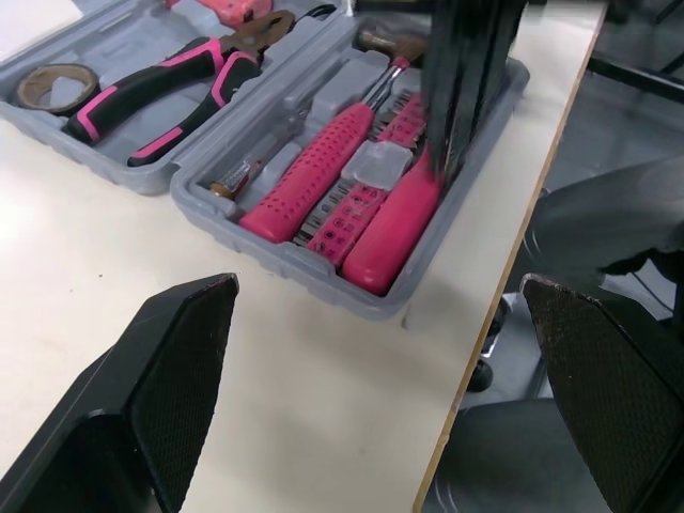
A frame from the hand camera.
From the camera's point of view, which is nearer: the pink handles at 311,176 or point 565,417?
Point 565,417
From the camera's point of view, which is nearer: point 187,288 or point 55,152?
Point 187,288
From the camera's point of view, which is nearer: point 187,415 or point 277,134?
Point 187,415
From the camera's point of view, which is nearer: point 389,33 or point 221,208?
Point 221,208
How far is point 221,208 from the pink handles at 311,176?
5 centimetres
